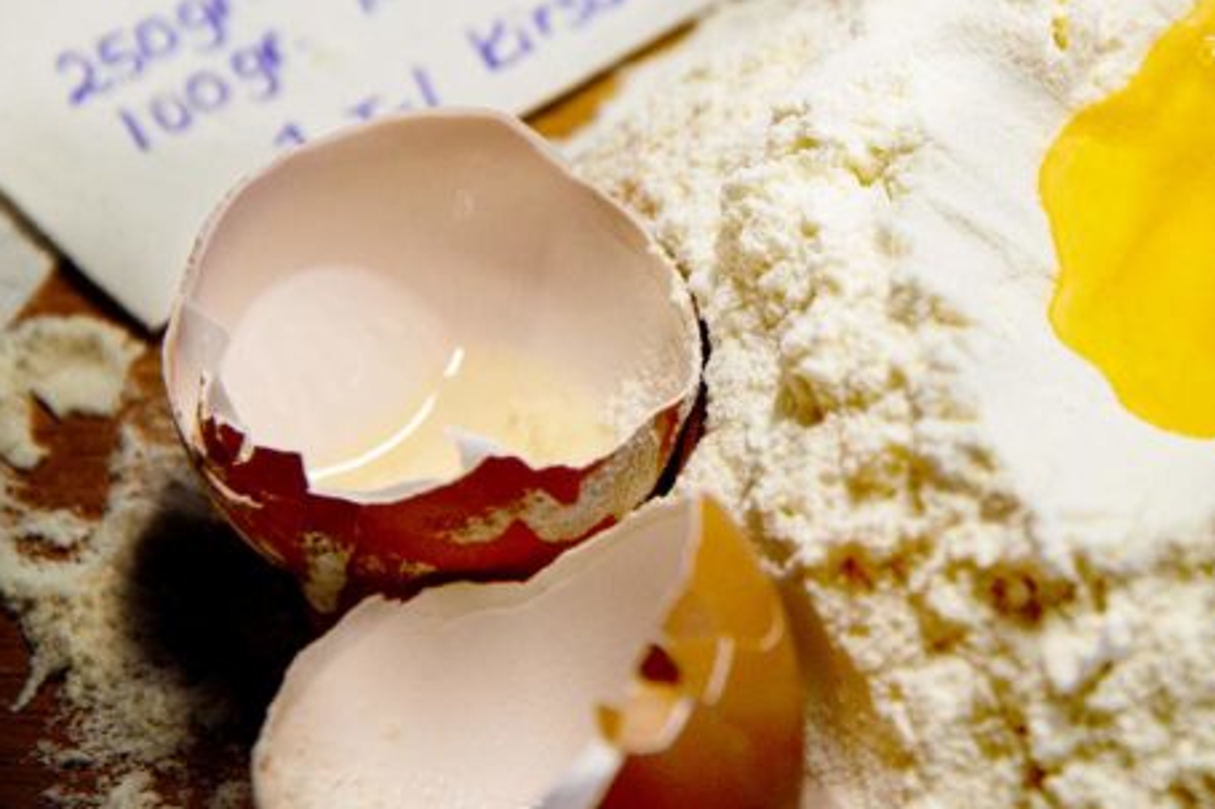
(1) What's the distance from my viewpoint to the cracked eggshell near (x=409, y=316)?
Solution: About 23.5 cm
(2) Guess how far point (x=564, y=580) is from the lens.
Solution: About 21.7 cm
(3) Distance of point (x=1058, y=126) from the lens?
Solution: About 23.0 cm
